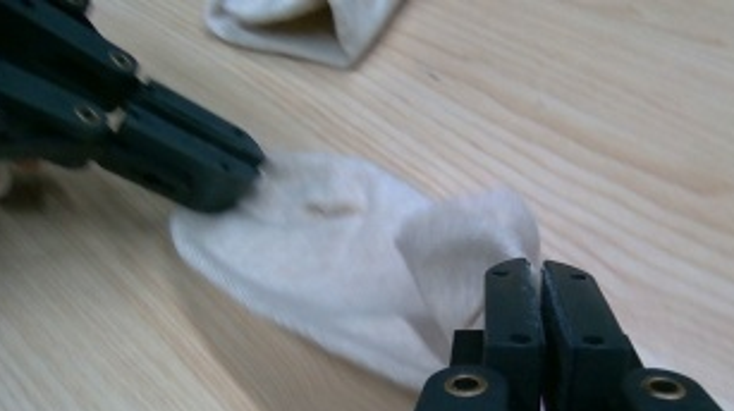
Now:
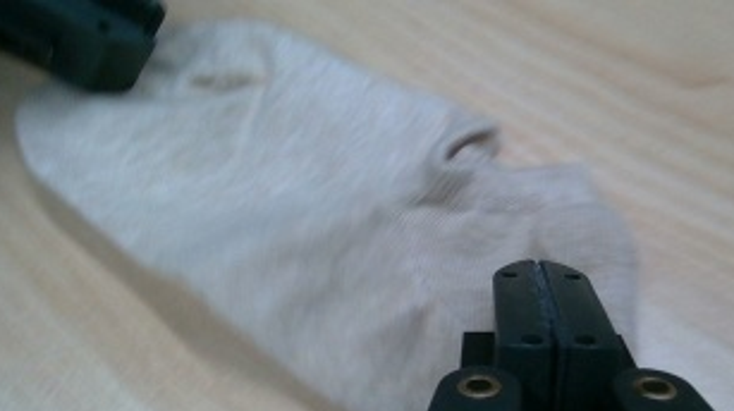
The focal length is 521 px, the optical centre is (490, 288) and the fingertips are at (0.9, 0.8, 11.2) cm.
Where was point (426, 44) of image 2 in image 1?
[484, 161]
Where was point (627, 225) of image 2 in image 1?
[659, 308]
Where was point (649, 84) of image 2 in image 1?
[669, 192]
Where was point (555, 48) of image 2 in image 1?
[590, 164]
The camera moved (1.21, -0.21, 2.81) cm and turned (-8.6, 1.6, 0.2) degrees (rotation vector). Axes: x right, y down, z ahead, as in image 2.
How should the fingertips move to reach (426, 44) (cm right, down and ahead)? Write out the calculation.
Match in image 1: (484, 161)
Lens distortion: small
With the camera's turn undone = (484, 161) rotated by (8.6, -1.6, -0.2) degrees = (468, 74)
Parallax in x = 468 - 426 = 42 px
Pixels from centre = 468 - 490 = -22 px
Depth = (focal length × move right - pixels from centre × move ahead) / parallax = (521 × 1.21 - (-22) × 2.81) / 42 = (630.41 - (-61.82)) / 42 = 692.23 / 42 = 16.5 cm
Right of the camera = (x - centre x) × depth / focal length = (426 - 490) × 16.5 / 521 = -2.0 cm
Down from the camera = (y - centre y) × depth / focal length = (44 - 288) × 16.5 / 521 = -7.7 cm
From the fingertips = (right, down, depth) - fingertips = (-2.0, -7.7, 16.5) - (0.9, 0.8, 11.2) = (-2.9, -8.5, 5.3) cm
Between the fingers? no
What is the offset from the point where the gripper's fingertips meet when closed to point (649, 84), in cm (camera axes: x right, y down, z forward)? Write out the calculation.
Match in image 1: (669, 192)
Lens distortion: small
With the camera's turn undone = (669, 192) rotated by (8.6, -1.6, -0.2) degrees = (659, 109)
Parallax in y = 109 - 84 = 25 px
Pixels from centre = 109 - 288 = -179 px
Depth = (focal length × move down - pixels from centre × move ahead) / parallax = (521 × (-0.21) - (-179) × 2.81) / 25 = (-109.41 - (-502.99)) / 25 = 393.58 / 25 = 15.7 cm
Right of the camera = (x - centre x) × depth / focal length = (649 - 490) × 15.7 / 521 = 4.8 cm
Down from the camera = (y - centre y) × depth / focal length = (84 - 288) × 15.7 / 521 = -6.1 cm
From the fingertips = (right, down, depth) - fingertips = (4.8, -6.1, 15.7) - (0.9, 0.8, 11.2) = (3.9, -6.9, 4.5) cm
Between the fingers? no
